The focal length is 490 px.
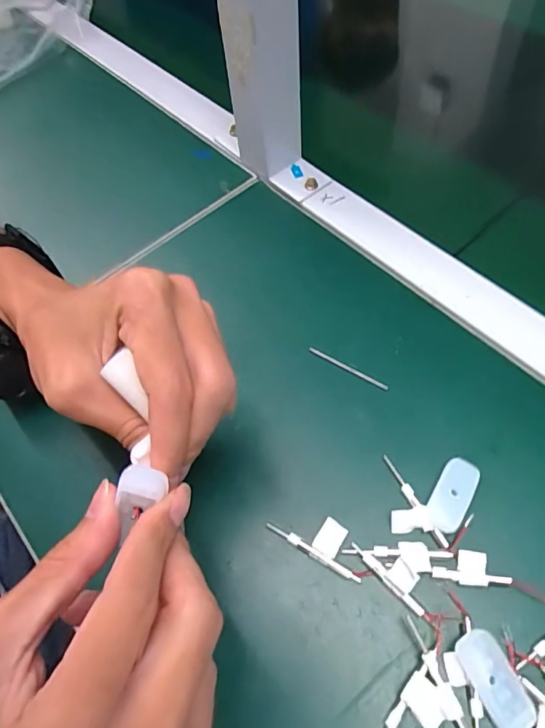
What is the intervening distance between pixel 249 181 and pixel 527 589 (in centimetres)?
36.9

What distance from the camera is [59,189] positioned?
0.638m

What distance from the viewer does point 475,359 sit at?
322 mm

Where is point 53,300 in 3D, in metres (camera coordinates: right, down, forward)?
(-0.105, -0.031, 0.237)

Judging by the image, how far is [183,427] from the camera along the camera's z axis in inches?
7.88

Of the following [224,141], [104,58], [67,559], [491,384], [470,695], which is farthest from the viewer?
[104,58]

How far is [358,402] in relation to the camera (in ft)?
1.038

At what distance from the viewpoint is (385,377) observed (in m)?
0.321

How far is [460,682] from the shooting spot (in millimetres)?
238

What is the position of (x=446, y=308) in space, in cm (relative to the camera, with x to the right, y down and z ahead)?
(12.1, -3.8, 34.5)

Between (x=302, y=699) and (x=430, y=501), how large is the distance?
11.9 centimetres

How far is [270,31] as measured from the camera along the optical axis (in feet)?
1.221

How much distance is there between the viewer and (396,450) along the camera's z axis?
0.295 meters

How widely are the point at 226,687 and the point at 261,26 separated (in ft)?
1.423

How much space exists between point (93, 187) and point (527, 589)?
612mm

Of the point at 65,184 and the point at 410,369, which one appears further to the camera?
the point at 65,184

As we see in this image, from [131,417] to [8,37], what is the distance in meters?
0.650

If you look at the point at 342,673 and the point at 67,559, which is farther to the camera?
the point at 342,673

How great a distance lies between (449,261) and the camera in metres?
0.368

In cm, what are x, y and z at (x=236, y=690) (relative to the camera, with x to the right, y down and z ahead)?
(-1.8, 16.4, 24.8)

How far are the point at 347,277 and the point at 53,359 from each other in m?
0.227

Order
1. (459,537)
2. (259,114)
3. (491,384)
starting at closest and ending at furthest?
(459,537)
(491,384)
(259,114)

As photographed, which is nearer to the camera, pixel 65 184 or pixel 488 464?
pixel 488 464
